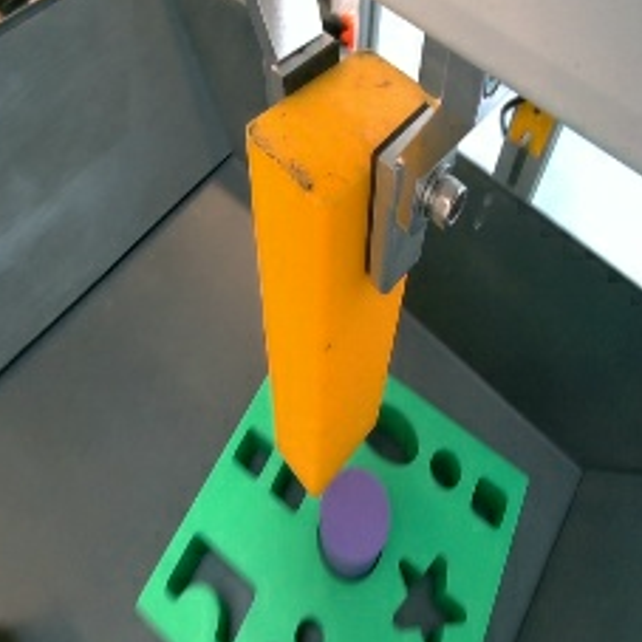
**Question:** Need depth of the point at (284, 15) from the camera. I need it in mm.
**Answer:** That's 122 mm.

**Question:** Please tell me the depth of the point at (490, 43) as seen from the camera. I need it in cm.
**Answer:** Looks like 7.0 cm.

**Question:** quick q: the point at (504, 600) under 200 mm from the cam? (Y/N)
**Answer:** N

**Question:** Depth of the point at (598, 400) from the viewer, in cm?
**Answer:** 38.4 cm or so.

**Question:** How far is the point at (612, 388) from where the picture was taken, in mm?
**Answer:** About 372 mm from the camera.

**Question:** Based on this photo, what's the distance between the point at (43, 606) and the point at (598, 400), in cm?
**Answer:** Roughly 49.7 cm.

